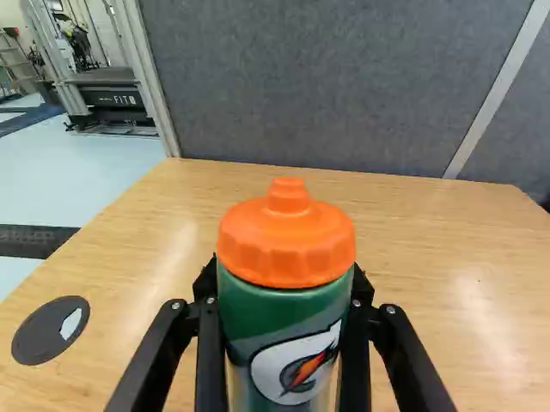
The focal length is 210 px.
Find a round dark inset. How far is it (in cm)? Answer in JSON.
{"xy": [52, 328], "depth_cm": 25.9}
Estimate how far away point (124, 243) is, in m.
0.377
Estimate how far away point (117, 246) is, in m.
0.370
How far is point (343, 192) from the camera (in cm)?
52.1
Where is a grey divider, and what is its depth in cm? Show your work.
Position in the image: (356, 85)
Endpoints: (163, 87), (489, 87)
Apparent size = 489 - 163 = 326 px
Physical size ≈ 80.4 cm
Depth = focal length × physical size / apparent size = 210 × 80.4 / 326 = 51.8 cm
